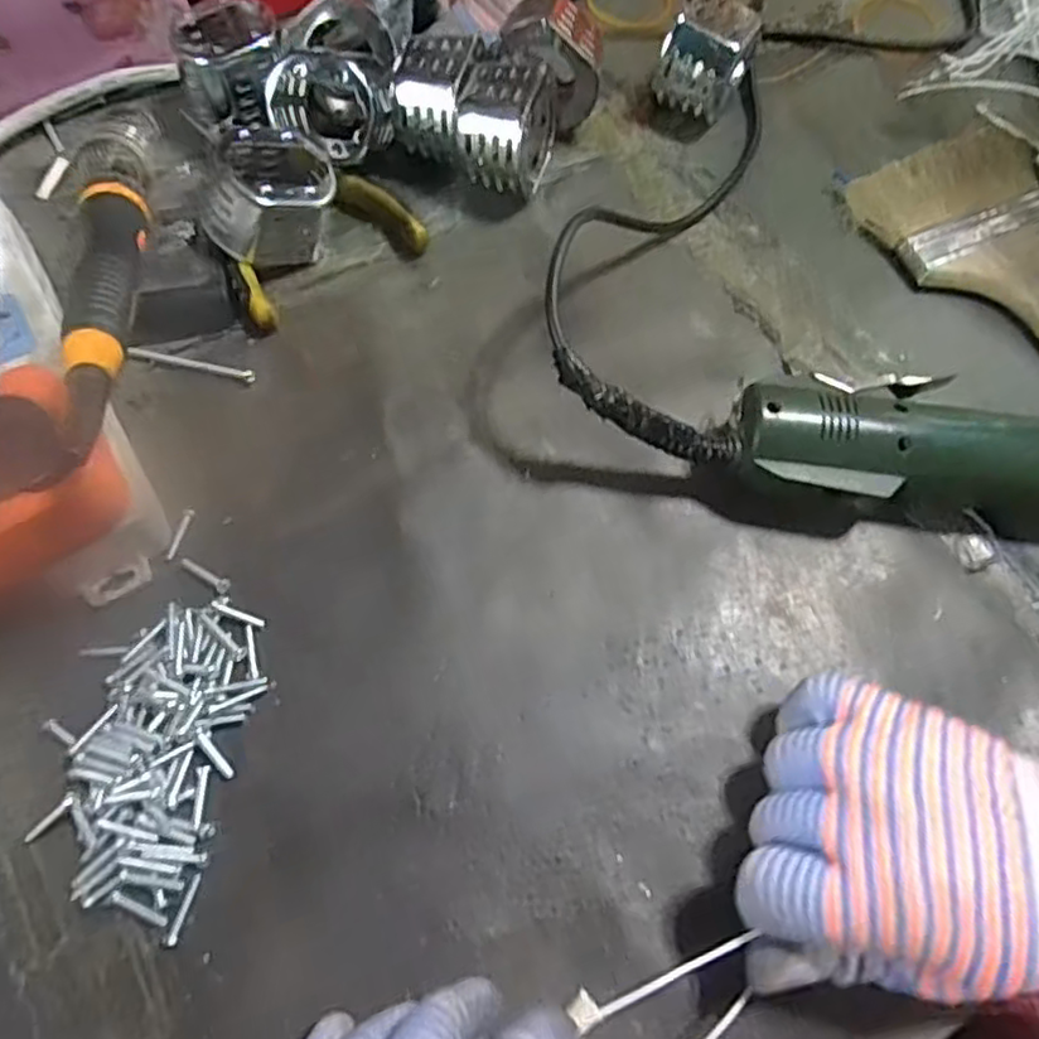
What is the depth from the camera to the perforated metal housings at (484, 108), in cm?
39.3
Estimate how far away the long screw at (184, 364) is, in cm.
35.9
